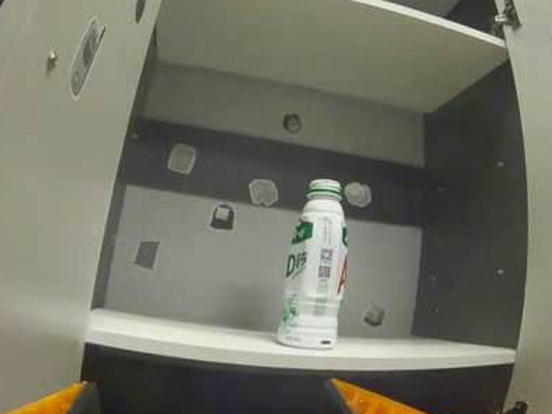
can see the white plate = No
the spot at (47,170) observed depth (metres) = 0.184
